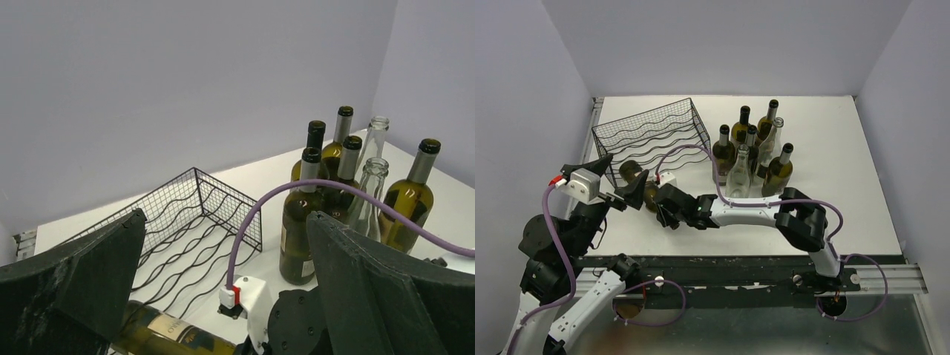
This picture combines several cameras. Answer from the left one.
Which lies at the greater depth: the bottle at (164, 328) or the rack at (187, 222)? the rack
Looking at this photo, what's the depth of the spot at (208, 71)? Around 0.738 metres.
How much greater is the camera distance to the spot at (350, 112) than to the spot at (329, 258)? My estimate is 0.433 metres.
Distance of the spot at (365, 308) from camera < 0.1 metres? yes
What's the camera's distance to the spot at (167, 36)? Around 0.653 metres.
